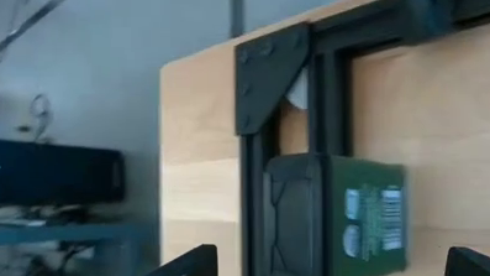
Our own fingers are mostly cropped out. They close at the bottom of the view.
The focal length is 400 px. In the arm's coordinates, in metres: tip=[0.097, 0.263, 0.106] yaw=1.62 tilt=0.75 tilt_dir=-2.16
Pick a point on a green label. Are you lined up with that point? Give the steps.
Green label: pixel (335, 223)
Going straight down, the gripper lands at: (446, 247)
Error right in the image ≈ -0.022 m
Error up in the image ≈ 0.012 m
Image right, in the arm's axes = (cos(yaw), sin(yaw)) = (cos(1.62), sin(1.62)) = (-0.049, 0.999)
Image up, in the arm's axes = (-sin(yaw), cos(yaw)) = (-0.999, -0.049)
Move = error right × image right + error up × image up = -0.022 × (-0.049, 0.999) + 0.012 × (-0.999, -0.049) = (-0.011, -0.023) m
Target = tip + move = (0.097, 0.263) + (-0.011, -0.023) = (0.086, 0.240) m
Length of the move = √((-0.011)² + (-0.023)²) = 0.025 m
Lined up (within 0.02 m)? 0.025 ≥ 0.02, so no
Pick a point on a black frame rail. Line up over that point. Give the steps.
Black frame rail: pixel (327, 56)
Going straight down, the gripper lands at: (446, 247)
Error right in the image ≈ -0.057 m
Error up in the image ≈ 0.108 m
Image right, in the arm's axes = (cos(yaw), sin(yaw)) = (cos(1.62), sin(1.62)) = (-0.049, 0.999)
Image up, in the arm's axes = (-sin(yaw), cos(yaw)) = (-0.999, -0.049)
Move = error right × image right + error up × image up = -0.057 × (-0.049, 0.999) + 0.108 × (-0.999, -0.049) = (-0.105, -0.062) m
Target = tip + move = (0.097, 0.263) + (-0.105, -0.062) = (-0.008, 0.201) m
Length of the move = √((-0.105)² + (-0.062)²) = 0.122 m
Lined up before the move (within 0.02 m)? 0.122 ≥ 0.02, so no
